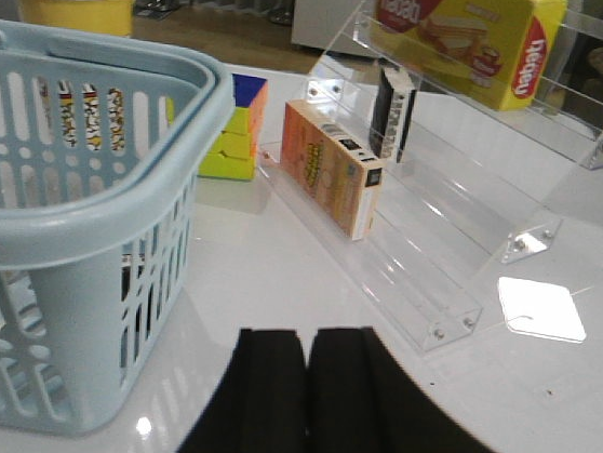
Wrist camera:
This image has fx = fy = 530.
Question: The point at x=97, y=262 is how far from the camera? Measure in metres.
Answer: 0.237 metres

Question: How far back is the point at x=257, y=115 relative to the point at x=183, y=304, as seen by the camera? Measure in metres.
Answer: 0.162 metres

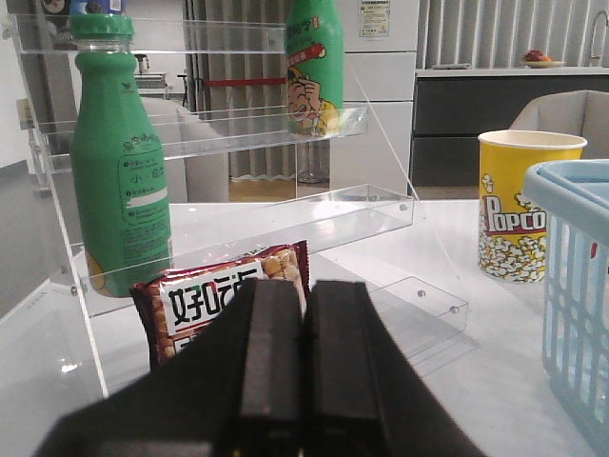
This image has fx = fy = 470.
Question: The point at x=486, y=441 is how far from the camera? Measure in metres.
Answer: 0.348 metres

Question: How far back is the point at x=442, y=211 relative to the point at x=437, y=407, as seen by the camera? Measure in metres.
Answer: 0.798 metres

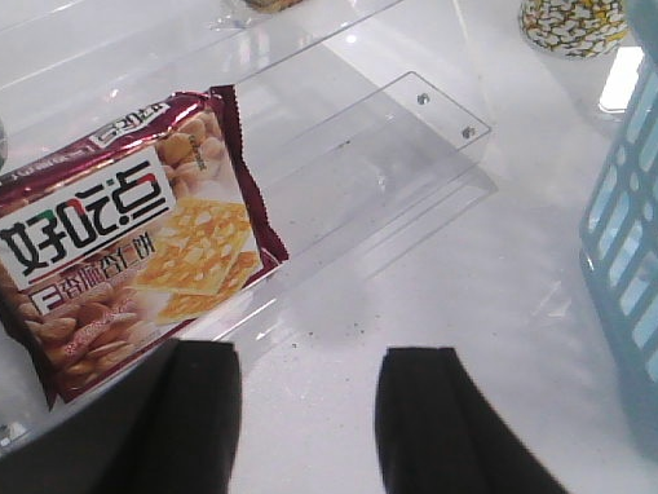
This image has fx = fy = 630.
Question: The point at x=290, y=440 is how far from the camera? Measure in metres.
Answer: 0.333 metres

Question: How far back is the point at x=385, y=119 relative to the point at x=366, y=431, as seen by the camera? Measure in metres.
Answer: 0.141 metres

